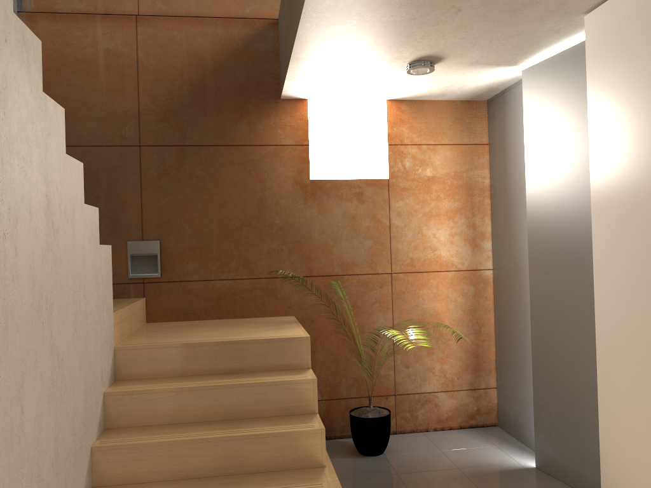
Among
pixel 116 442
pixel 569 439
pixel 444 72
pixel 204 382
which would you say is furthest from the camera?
pixel 444 72

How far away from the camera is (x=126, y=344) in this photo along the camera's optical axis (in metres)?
3.07

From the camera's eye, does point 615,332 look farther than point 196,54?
No

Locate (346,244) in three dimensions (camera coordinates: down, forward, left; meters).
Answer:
(0.00, 4.20, -0.16)

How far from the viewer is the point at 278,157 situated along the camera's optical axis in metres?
4.14

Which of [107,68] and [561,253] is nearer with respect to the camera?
[561,253]

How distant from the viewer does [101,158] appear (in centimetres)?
396

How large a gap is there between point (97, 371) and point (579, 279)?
2.56m

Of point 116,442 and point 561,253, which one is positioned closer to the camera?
point 116,442

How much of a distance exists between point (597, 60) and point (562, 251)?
1.09 metres

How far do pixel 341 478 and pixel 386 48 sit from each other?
257 cm

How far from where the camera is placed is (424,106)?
431 centimetres

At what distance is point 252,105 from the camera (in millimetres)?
4118

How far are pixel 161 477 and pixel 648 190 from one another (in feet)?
8.07

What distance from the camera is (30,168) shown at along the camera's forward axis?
1874mm

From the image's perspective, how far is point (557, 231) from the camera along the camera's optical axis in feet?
10.8

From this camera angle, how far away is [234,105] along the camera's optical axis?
4099 mm

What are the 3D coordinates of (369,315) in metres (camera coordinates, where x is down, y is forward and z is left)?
(0.54, 4.22, -0.33)

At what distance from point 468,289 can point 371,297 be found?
2.50 ft

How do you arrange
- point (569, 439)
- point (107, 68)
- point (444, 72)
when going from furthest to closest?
point (107, 68)
point (444, 72)
point (569, 439)

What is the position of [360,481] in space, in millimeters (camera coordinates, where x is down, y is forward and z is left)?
(1437, 3402, -213)

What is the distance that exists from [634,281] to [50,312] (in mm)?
2382

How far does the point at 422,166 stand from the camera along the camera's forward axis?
4.30 m
